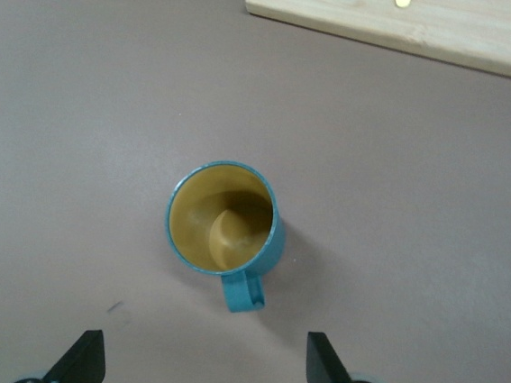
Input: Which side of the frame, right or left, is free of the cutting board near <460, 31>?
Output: Left.
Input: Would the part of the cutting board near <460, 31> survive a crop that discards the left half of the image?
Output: Yes.
